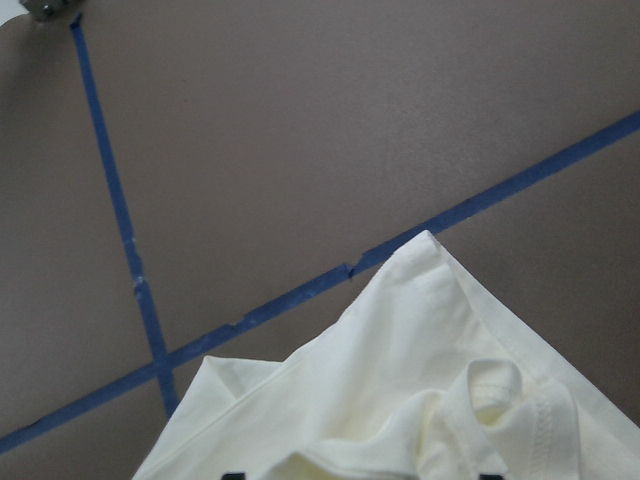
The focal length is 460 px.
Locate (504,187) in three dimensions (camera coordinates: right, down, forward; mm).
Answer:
(103, -29, 260)

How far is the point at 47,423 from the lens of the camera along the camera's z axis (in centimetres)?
27.8

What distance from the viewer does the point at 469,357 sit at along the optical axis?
0.735 feet

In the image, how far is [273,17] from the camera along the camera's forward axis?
0.37 m

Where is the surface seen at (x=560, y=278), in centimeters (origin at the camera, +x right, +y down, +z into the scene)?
(12.1, 2.0, 23.3)

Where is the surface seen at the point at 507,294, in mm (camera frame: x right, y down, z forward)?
(96, 29, 237)

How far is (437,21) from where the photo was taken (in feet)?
1.05

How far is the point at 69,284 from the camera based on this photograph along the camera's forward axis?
0.32 meters

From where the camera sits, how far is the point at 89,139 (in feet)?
1.21

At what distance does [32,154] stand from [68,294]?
0.14 metres

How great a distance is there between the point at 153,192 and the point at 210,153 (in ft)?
0.16

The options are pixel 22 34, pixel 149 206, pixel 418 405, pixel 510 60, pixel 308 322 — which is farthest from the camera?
pixel 22 34

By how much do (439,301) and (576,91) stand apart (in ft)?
0.50

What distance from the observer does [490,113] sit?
0.28 meters

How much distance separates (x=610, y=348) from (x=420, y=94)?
0.18 meters

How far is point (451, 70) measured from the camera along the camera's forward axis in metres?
0.30

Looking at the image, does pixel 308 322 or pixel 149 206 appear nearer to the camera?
pixel 308 322

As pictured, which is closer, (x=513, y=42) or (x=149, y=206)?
(x=513, y=42)

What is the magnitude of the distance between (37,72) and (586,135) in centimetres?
45.2

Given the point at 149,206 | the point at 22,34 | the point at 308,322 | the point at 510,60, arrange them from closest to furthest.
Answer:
the point at 308,322, the point at 510,60, the point at 149,206, the point at 22,34

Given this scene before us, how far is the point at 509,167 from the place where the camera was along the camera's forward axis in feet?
0.86

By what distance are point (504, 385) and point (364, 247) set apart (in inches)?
4.35

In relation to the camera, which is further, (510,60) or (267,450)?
(510,60)
